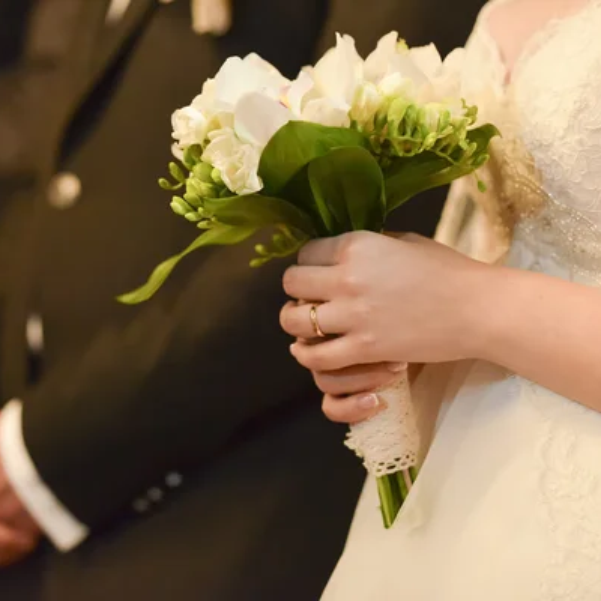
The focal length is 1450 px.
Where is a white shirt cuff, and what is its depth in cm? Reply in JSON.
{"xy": [33, 483], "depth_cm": 93.8}
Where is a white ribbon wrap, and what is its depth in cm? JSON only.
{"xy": [388, 433], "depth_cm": 76.2}
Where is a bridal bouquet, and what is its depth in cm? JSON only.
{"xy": [323, 178], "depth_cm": 70.1}
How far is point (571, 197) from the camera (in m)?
0.759
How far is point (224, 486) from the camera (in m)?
0.934
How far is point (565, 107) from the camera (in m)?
0.744
